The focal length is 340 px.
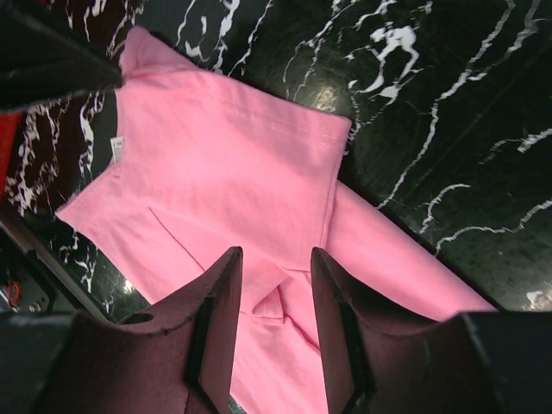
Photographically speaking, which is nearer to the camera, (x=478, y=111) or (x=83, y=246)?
(x=478, y=111)

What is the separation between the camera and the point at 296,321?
26.9 centimetres

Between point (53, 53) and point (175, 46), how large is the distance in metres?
0.096

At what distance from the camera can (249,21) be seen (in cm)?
23.2

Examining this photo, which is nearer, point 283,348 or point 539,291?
point 539,291

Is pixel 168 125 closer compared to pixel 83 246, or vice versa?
pixel 168 125

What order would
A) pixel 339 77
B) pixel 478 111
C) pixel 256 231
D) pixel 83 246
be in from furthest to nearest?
1. pixel 83 246
2. pixel 256 231
3. pixel 339 77
4. pixel 478 111

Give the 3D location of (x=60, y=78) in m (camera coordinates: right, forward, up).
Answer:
(-0.134, 0.204, 0.081)

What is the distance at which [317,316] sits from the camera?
0.125m

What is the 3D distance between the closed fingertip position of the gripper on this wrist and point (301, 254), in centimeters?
8.2

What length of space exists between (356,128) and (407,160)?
0.124 feet

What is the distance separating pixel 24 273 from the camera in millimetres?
436

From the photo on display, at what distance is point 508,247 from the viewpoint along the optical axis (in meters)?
0.194

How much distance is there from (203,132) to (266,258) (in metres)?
0.103

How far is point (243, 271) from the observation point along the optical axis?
0.264 meters

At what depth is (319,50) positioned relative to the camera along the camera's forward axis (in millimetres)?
216

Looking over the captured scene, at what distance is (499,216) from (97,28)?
1.145 feet

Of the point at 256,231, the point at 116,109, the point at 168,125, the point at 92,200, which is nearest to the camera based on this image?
the point at 256,231

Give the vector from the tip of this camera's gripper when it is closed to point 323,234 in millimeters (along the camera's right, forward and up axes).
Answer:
(30, 74, 4)

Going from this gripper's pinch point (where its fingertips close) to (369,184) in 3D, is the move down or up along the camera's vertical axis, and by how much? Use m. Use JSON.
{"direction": "up", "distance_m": 0.037}

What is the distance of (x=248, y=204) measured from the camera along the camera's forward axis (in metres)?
0.242

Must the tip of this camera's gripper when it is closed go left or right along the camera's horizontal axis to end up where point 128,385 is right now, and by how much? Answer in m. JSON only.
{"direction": "left", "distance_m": 0.019}

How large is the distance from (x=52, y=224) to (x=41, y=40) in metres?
0.282

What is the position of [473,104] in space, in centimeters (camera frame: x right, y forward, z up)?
(10.8, 18.6, 5.9)

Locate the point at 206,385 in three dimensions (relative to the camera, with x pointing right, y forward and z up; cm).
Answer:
(-1.7, 7.8, -4.1)

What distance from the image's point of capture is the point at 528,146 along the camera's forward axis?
17.9 cm

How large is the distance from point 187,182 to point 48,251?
27.4cm
